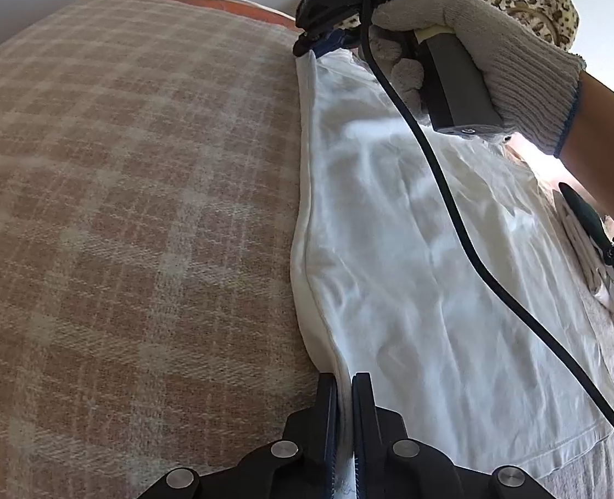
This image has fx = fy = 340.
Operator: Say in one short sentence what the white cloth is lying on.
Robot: The white cloth is lying on a brown plaid fabric surface.
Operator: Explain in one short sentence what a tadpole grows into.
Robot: A tadpole grows into a frog or a toad.
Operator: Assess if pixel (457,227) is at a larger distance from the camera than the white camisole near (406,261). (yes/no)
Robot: Yes.
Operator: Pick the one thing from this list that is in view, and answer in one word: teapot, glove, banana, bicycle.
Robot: Glove
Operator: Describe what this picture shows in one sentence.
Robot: A black gripper pinches the edge of a white cloth spread on brown plaid fabric, while a gloved hand holds another black device at the far end.
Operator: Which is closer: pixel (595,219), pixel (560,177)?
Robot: pixel (595,219)
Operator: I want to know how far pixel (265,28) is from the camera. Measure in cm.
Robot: 34.9
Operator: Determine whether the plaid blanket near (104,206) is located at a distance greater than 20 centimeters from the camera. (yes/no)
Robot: No.
